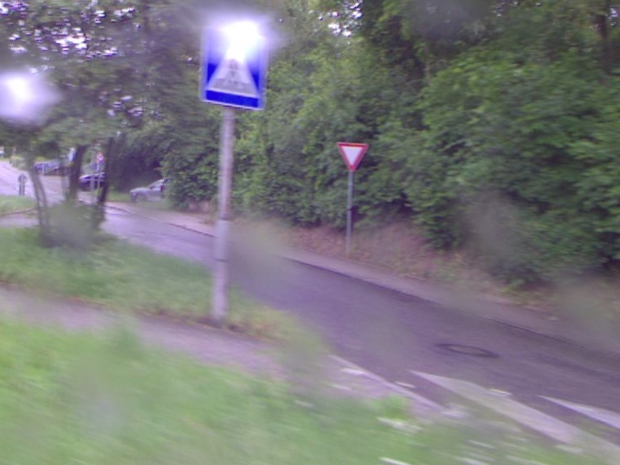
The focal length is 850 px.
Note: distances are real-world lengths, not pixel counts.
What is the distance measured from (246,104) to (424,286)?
10069 millimetres

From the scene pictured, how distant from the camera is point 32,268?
11.3m

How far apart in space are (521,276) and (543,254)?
1009mm

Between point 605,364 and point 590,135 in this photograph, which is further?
point 590,135

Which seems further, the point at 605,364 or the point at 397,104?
the point at 397,104

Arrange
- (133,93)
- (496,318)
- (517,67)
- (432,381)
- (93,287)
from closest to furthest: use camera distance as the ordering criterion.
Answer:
1. (432,381)
2. (93,287)
3. (133,93)
4. (496,318)
5. (517,67)

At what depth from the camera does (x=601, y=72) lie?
69.0 ft

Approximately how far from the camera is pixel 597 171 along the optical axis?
1523cm

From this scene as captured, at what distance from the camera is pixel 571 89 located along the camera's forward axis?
1778cm

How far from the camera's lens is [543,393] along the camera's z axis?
9051 millimetres

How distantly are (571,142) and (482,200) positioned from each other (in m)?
2.98

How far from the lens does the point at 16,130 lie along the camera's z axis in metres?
11.9

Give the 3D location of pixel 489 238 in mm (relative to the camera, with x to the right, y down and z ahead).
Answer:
(3442, 106, 17701)

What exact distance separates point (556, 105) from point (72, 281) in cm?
978

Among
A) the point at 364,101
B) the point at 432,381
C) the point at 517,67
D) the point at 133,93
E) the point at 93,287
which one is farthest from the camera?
the point at 364,101

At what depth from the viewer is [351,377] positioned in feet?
26.3

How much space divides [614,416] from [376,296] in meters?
8.54

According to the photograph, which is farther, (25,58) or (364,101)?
(364,101)

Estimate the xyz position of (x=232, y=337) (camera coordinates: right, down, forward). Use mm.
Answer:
(-857, 1097, 9352)

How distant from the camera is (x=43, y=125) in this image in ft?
36.8

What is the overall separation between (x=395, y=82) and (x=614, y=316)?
12.7 meters

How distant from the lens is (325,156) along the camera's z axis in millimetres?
25437

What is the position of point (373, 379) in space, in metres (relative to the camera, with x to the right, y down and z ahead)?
(0.55, 1.29, 8.08)
